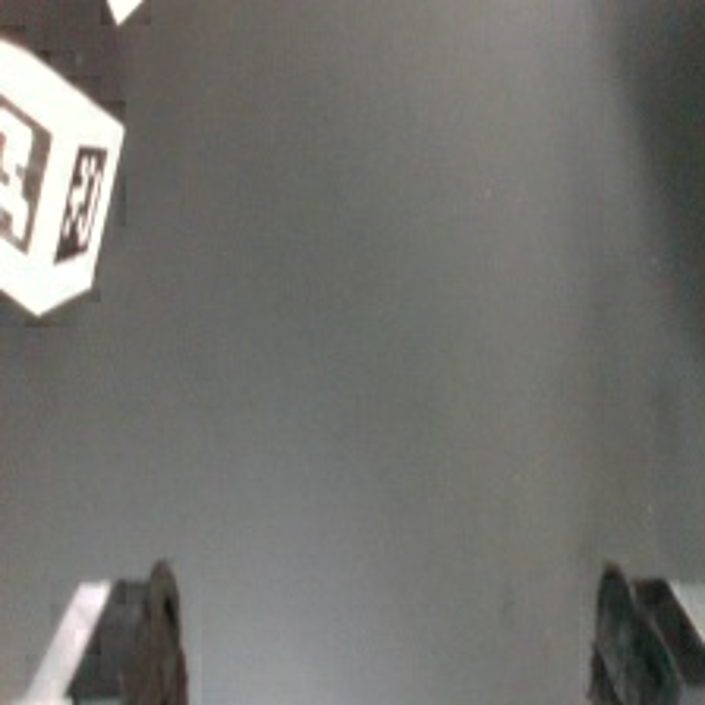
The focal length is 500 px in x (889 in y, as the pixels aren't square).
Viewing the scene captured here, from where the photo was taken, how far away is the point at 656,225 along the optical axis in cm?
16.7

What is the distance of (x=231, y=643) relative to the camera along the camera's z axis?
174 millimetres

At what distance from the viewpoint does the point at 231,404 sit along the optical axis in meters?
0.165

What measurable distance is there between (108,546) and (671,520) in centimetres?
19.6

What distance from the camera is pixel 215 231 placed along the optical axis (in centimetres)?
15.9

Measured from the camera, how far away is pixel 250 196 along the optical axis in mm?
158

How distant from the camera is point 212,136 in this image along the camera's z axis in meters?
0.156

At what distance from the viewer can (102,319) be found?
0.160 metres

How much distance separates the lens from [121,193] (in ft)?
0.512

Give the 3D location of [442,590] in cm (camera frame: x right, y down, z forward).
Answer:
(3.0, 4.9, 17.6)

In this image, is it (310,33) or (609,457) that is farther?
(609,457)

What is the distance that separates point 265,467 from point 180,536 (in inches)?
1.25

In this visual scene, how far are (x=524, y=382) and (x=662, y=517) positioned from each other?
59mm

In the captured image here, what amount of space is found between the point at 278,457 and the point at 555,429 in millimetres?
95

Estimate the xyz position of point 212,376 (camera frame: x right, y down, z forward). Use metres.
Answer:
(-0.048, 0.005, 0.164)

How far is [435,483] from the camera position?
17.2cm

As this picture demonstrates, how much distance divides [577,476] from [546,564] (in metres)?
0.021

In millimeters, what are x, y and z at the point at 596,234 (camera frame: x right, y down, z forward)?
(80, -21, 166)

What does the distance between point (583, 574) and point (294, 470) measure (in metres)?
0.105
